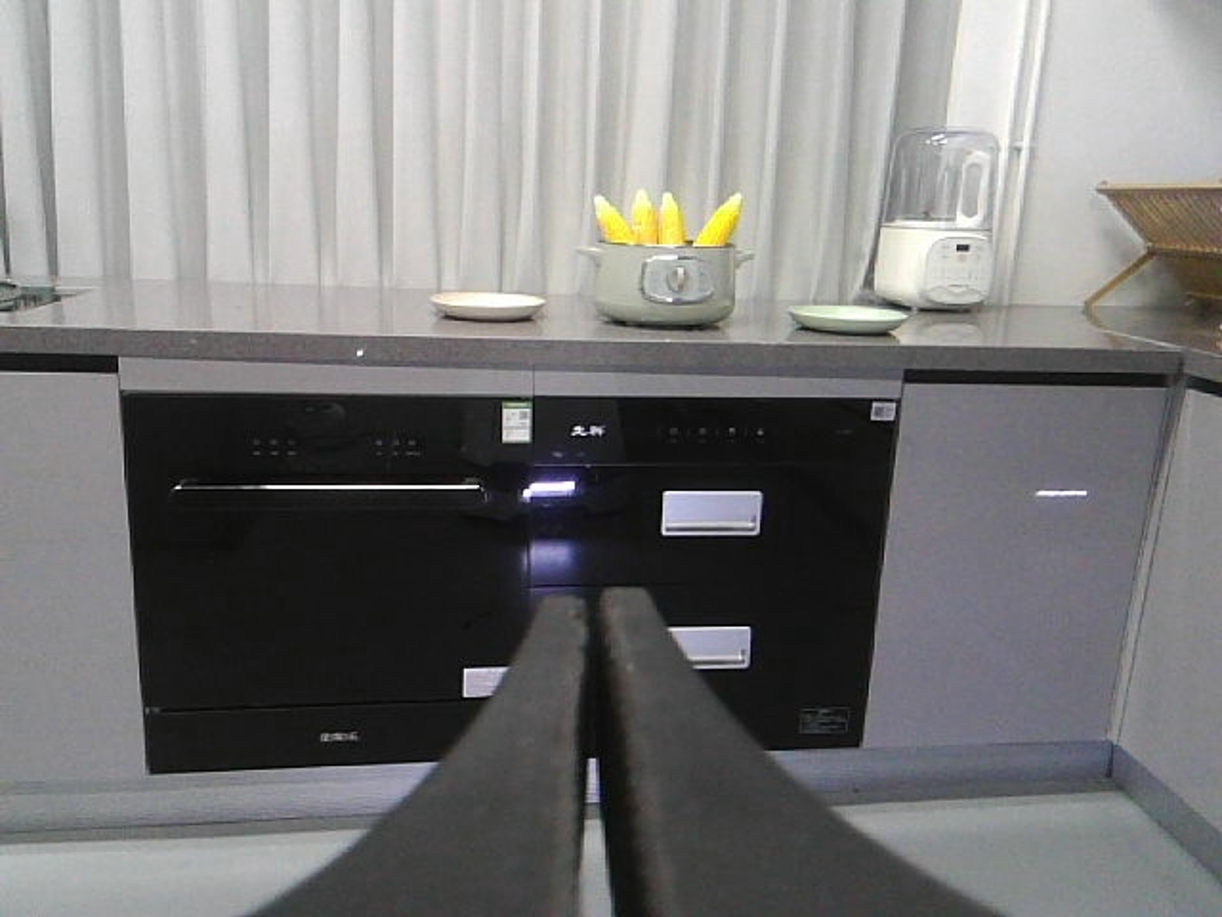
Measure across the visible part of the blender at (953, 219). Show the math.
Actual size ≈ 23.2 cm
Edges: (882, 214), (994, 222)
Size in the image = √((994 − 882)² + (222 − 214)²) = 112 px
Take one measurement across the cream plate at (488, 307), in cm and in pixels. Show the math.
Actual size ≈ 17.9 cm
Edges: (434, 307), (543, 307)
Size in the image = 543 − 434 = 109 px
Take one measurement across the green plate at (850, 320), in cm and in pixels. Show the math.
Actual size ≈ 18.0 cm
Edges: (793, 320), (904, 320)
Size in the image = 904 − 793 = 111 px
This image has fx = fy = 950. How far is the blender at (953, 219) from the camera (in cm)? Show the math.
Depth = focal length × actual size / size in the image = 950 × 23.2 / 112 = 196.8 cm
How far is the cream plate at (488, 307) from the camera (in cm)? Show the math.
Depth = focal length × actual size / size in the image = 950 × 17.9 / 109 = 156.0 cm
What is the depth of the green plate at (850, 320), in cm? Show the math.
Depth = focal length × actual size / size in the image = 950 × 18.0 / 111 = 154.1 cm
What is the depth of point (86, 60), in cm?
184.0
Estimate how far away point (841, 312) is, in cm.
169.2
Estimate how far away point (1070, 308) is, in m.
2.10
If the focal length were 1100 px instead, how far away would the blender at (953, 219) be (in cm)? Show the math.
Depth = focal length × actual size / size in the image = 1100 × 23.2 / 112 = 227.9 cm
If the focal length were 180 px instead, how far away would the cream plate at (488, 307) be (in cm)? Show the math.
Depth = focal length × actual size / size in the image = 180 × 17.9 / 109 = 29.6 cm
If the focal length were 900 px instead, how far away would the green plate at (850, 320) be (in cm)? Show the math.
Depth = focal length × actual size / size in the image = 900 × 18.0 / 111 = 145.9 cm
